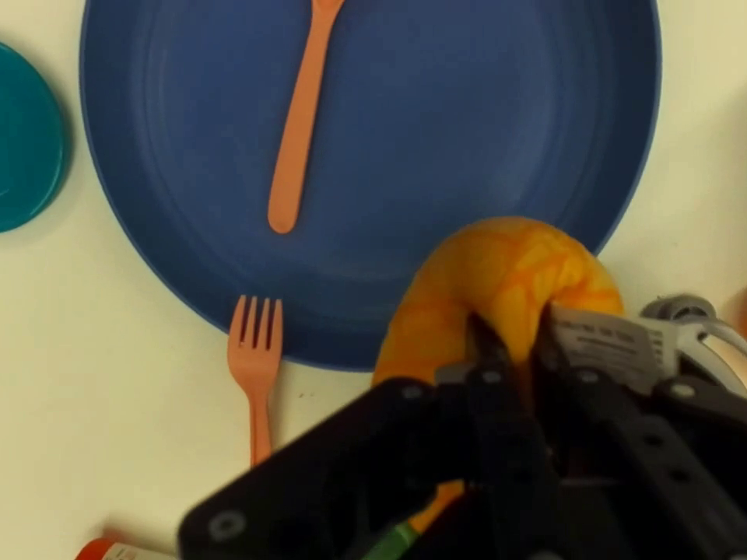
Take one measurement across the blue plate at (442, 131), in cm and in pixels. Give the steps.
Real span ≈ 23.7 cm
Edges: (101, 185), (636, 185)
Span in the image = 636 - 101 = 535 px
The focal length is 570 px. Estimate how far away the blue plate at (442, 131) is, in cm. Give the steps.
Depth = focal length * real span / span in the image = 570 * 23.7 / 535 = 25.3 cm
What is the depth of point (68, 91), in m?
0.292
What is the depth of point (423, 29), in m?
0.268
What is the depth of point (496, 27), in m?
0.265
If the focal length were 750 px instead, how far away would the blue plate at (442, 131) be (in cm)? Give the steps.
Depth = focal length * real span / span in the image = 750 * 23.7 / 535 = 33.2 cm
